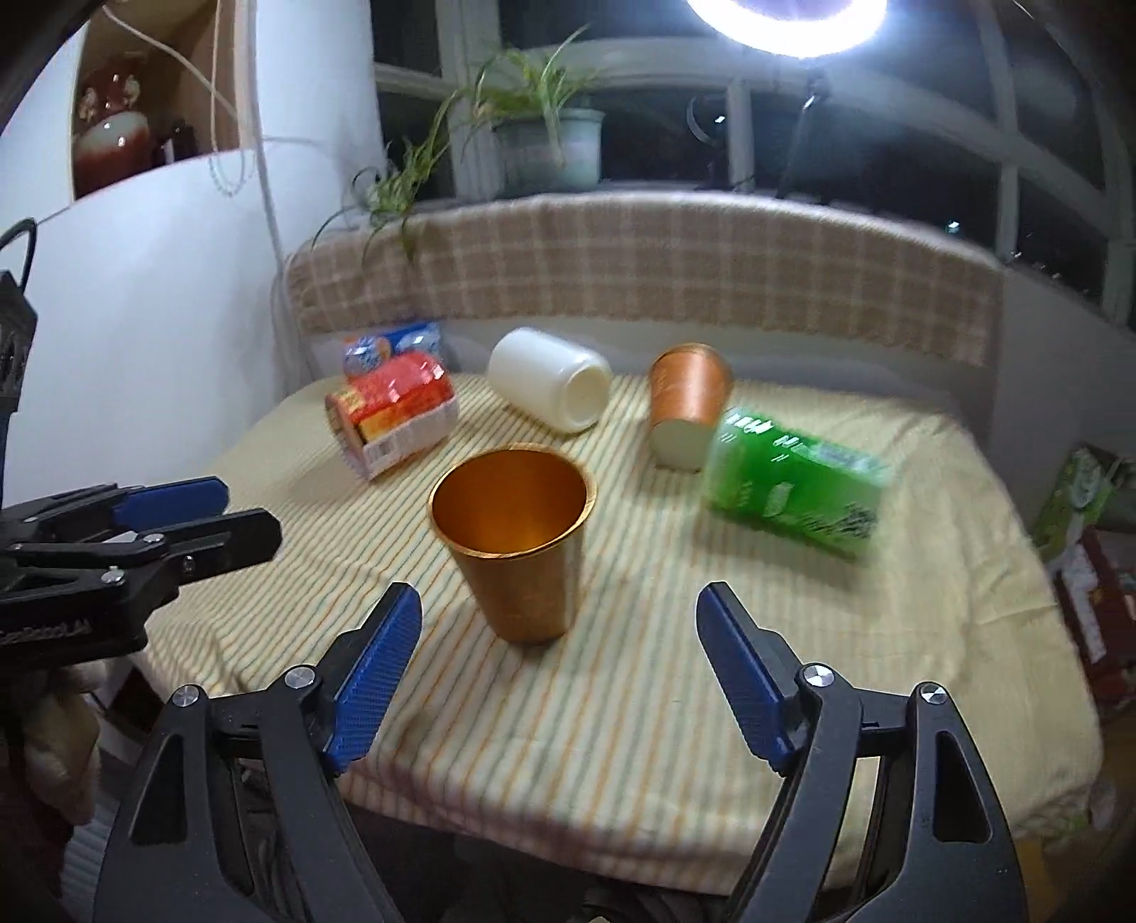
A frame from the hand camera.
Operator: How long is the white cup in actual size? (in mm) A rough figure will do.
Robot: 115 mm
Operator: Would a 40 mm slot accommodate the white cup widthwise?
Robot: Nope
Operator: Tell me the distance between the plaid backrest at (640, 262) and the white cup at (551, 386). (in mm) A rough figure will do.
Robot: 178 mm
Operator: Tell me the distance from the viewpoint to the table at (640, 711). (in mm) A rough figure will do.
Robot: 179 mm
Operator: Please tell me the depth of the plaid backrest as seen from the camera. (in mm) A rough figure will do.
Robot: 399 mm
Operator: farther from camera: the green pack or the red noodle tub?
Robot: The red noodle tub
